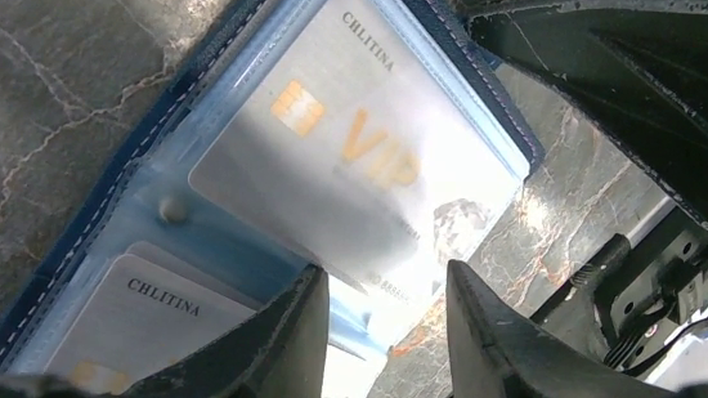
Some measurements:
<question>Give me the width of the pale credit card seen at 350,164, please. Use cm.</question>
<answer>5.4 cm</answer>
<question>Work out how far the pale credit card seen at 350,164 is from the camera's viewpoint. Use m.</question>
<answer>0.135 m</answer>
